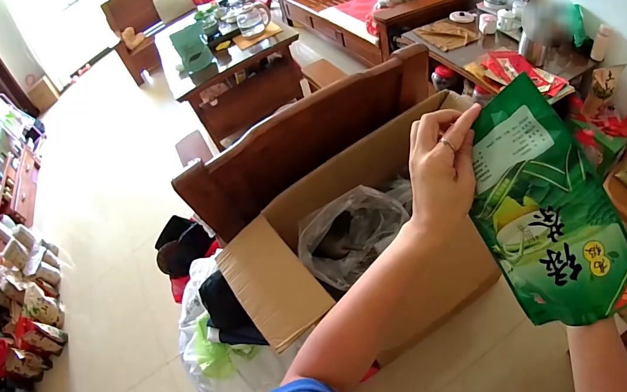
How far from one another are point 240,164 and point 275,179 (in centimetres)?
13.3

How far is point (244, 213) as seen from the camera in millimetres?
970

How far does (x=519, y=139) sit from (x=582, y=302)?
0.616ft

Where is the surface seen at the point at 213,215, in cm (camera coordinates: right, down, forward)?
(-25.7, 4.5, 90.9)

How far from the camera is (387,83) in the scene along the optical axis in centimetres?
93.1

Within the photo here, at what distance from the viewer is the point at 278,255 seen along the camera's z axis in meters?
0.770

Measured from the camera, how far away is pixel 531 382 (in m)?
1.120

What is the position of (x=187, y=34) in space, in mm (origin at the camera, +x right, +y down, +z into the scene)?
(-791, -984, 1970)

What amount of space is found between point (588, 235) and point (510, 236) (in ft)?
0.292

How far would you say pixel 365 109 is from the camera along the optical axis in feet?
3.244

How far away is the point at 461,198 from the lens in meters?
0.341

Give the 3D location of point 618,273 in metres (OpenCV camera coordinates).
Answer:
(0.303, 0.070, 0.264)

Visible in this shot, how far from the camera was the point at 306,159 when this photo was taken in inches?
39.35

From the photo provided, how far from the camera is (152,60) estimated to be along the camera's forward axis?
12.543ft

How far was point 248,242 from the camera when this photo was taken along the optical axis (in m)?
0.822

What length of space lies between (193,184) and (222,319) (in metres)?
0.415

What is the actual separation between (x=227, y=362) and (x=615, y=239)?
3.275 ft
